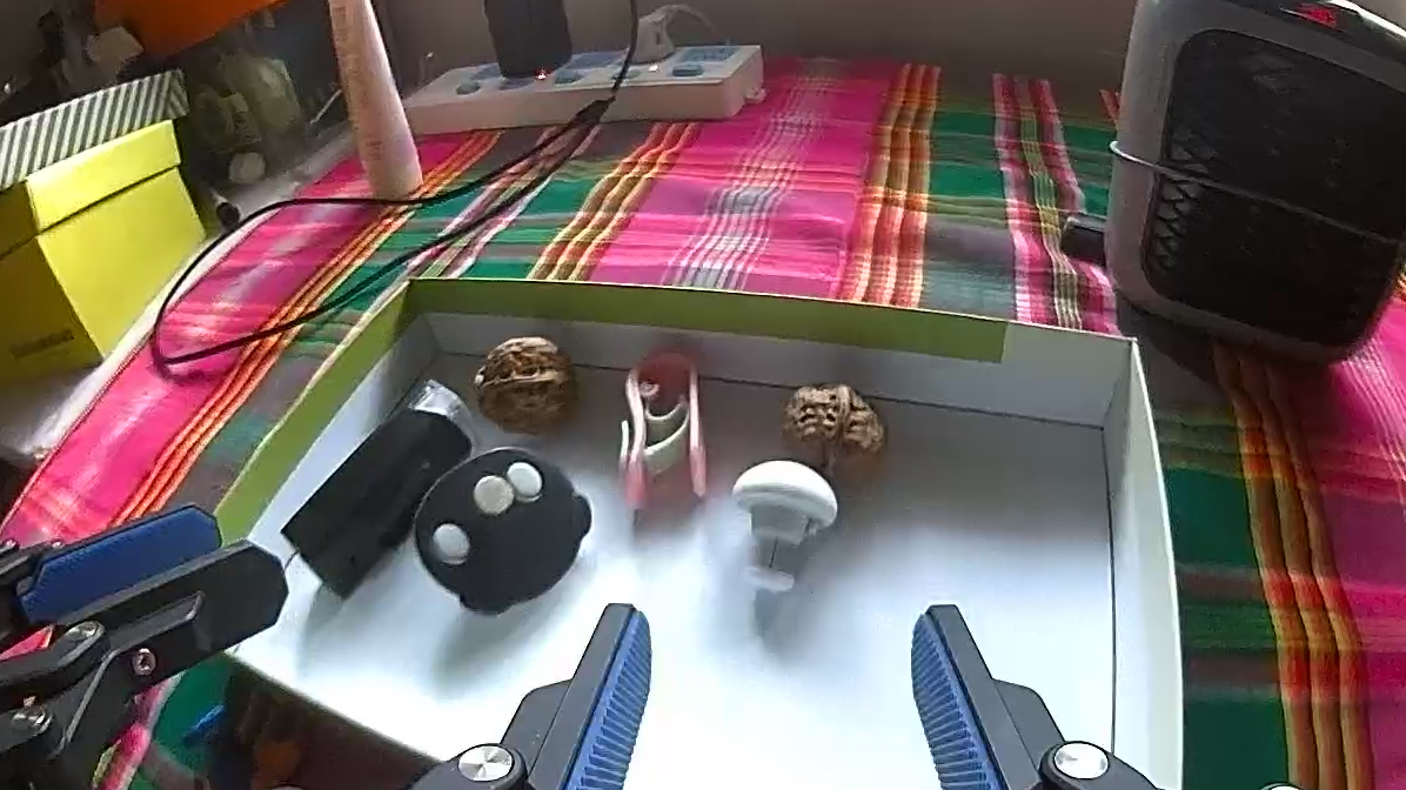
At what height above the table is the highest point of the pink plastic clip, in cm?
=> 2.0 centimetres
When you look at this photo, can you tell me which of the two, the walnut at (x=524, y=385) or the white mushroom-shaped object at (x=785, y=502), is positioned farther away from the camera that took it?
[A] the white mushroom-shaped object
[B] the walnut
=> B
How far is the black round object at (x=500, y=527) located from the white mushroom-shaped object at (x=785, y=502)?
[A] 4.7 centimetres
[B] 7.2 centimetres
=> B
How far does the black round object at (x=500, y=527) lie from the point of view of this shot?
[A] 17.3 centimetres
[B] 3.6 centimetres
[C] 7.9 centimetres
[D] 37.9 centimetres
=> A
